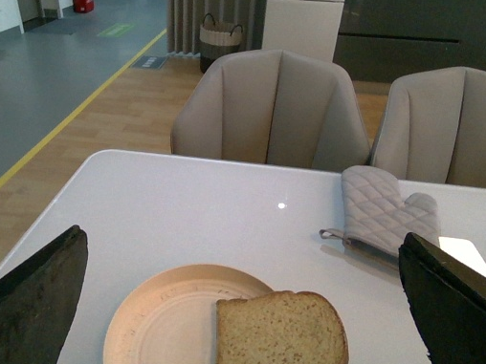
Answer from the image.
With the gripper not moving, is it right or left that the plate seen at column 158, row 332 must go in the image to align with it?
Right
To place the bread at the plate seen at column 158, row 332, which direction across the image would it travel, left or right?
Left
